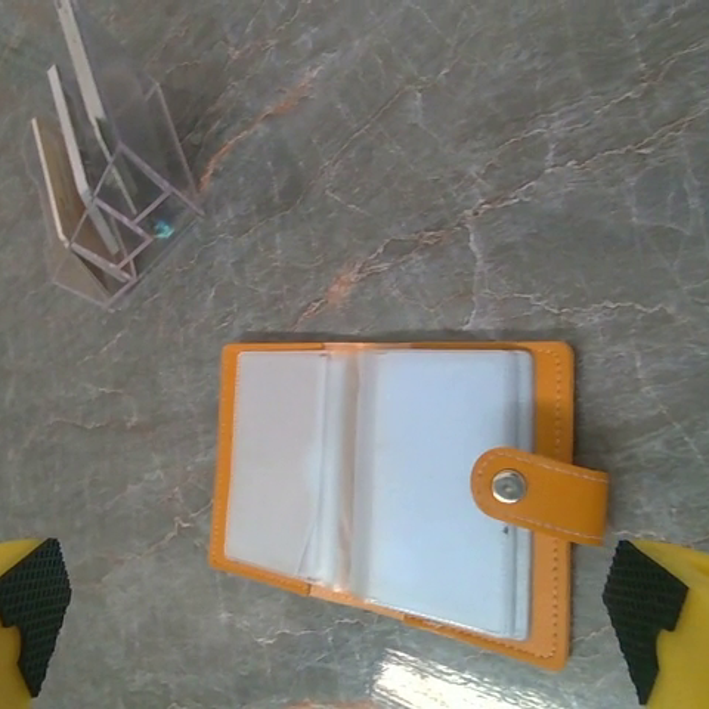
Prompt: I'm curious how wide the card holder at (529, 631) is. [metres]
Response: 0.101 m

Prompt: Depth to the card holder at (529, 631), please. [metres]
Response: 0.184 m

